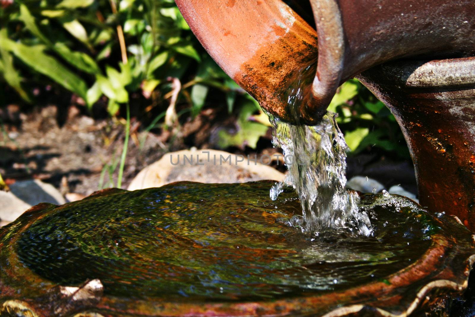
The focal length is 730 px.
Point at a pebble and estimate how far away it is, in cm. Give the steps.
Position in the image: (364, 184)
Opposite edges: (346, 182), (384, 187)
Size in the image = √((384 - 346)² + (187 - 182)²) = 38 px
Physical size ≈ 3.9 cm
Distance = focal length × physical size / size in the image = 730 × 3.9 / 38 = 74.9 cm
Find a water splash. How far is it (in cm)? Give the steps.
Position in the image: (317, 169)
Opposite edges: (291, 91), (339, 228)
Size in the image = √((339 - 291)² + (228 - 91)²) = 145 px
Physical size ≈ 11.6 cm
Distance = focal length × physical size / size in the image = 730 × 11.6 / 145 = 58.4 cm
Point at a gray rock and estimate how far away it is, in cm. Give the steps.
Position in the image: (203, 168)
Opposite edges: (133, 178), (281, 173)
Size in the image = √((281 - 133)² + (178 - 173)²) = 148 px
Physical size ≈ 15.2 cm
Distance = focal length × physical size / size in the image = 730 × 15.2 / 148 = 75.0 cm
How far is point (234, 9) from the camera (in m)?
0.57
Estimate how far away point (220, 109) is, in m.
0.95
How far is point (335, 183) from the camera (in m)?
0.58
